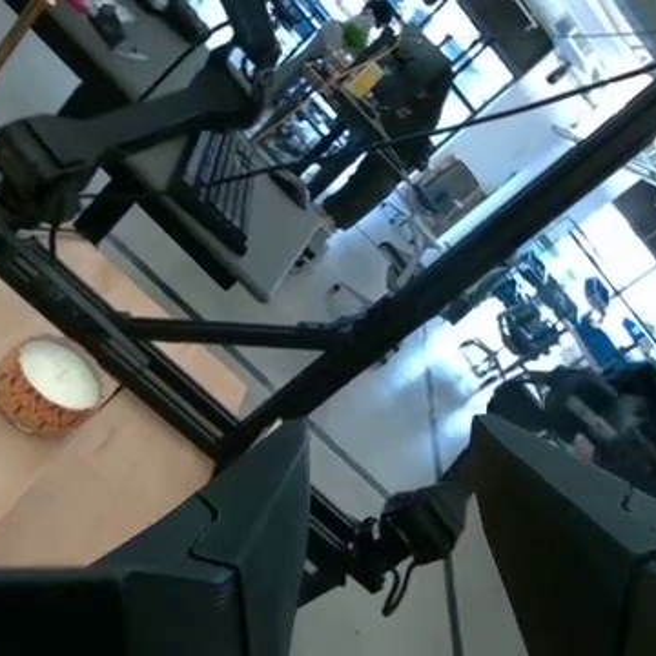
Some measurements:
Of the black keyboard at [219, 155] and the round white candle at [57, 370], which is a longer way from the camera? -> The black keyboard
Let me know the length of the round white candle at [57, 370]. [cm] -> 5.7cm
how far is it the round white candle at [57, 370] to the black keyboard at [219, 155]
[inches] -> 32.2in
